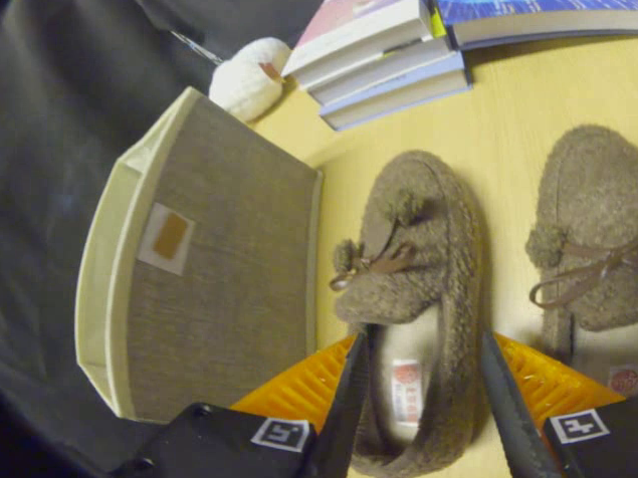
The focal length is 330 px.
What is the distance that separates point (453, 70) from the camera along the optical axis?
25.5 cm

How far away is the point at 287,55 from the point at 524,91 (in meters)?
0.46

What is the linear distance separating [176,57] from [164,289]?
0.87 m

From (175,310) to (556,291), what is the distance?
217 mm

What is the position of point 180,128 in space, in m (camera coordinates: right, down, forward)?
(-0.111, -0.089, 0.221)

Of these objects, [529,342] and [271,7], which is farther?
[271,7]

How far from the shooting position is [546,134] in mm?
205

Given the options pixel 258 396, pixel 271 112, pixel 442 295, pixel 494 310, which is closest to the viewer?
pixel 258 396

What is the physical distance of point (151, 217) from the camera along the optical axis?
0.20 metres

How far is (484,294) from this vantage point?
20.4cm

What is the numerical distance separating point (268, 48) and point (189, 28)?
1.510 ft

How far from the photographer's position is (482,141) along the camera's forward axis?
0.800 feet

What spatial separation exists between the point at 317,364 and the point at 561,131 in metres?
0.26

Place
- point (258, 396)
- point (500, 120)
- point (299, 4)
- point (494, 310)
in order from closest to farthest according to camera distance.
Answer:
1. point (258, 396)
2. point (494, 310)
3. point (500, 120)
4. point (299, 4)

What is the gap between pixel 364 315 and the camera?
0.17m

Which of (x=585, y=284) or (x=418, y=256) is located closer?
(x=585, y=284)

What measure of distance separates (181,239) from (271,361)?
0.404 feet

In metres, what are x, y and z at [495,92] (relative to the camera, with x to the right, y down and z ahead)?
(0.159, -0.161, 0.250)

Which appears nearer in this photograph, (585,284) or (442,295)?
(585,284)

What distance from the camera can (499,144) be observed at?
0.760 ft

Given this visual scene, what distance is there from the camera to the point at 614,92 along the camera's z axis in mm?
166

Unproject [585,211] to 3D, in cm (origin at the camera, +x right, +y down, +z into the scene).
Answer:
(12.0, -1.3, 11.4)

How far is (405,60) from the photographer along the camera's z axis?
0.27 m
